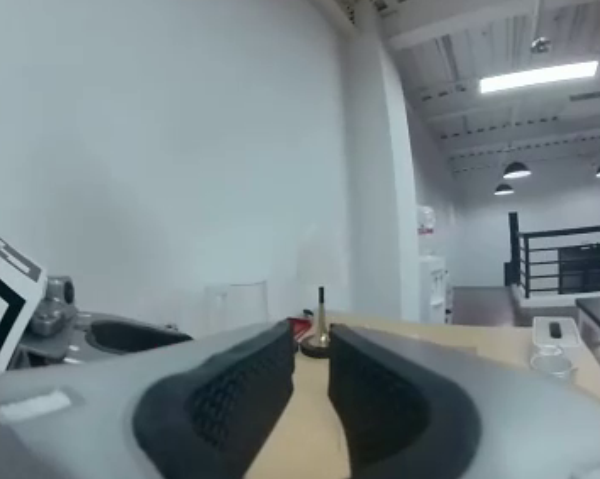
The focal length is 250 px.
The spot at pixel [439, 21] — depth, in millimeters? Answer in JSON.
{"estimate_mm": 1234}
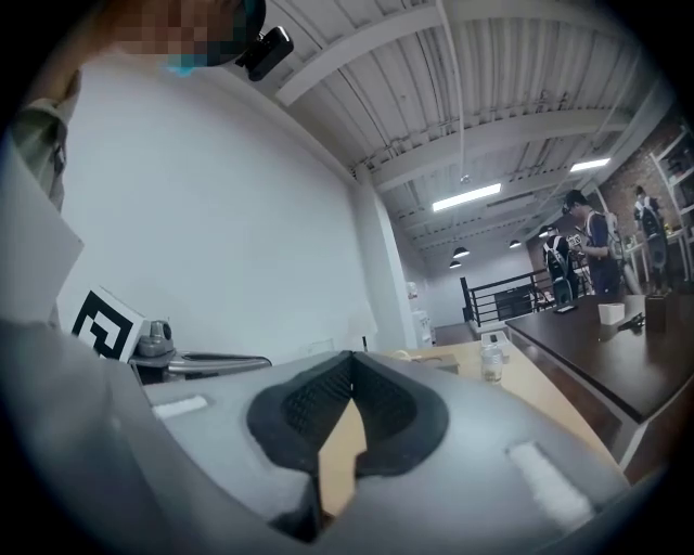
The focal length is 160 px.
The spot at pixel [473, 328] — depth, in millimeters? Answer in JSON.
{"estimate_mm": 2949}
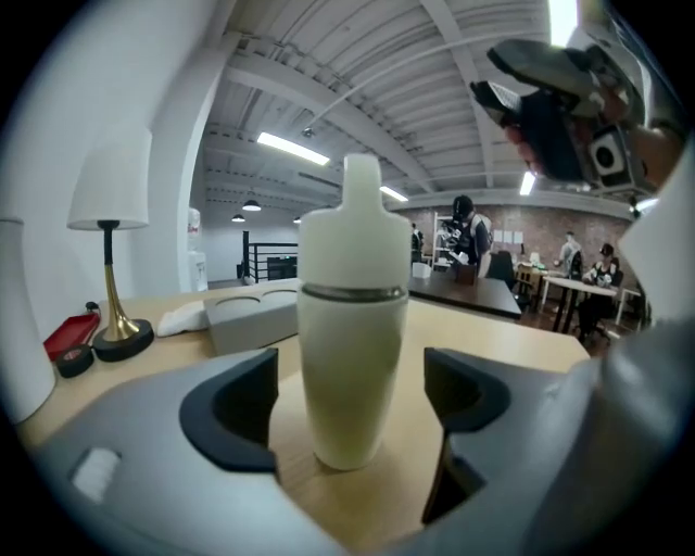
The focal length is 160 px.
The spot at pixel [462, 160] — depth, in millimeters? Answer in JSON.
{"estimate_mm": 2506}
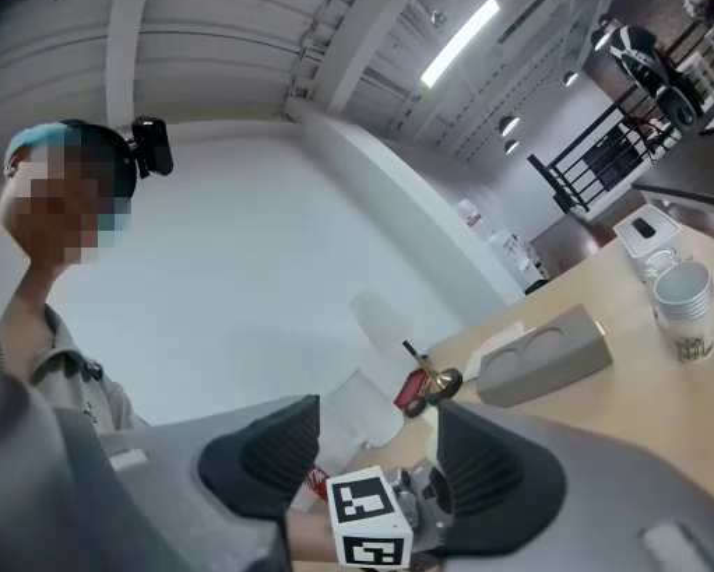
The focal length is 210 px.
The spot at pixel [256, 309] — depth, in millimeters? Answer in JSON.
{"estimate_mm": 697}
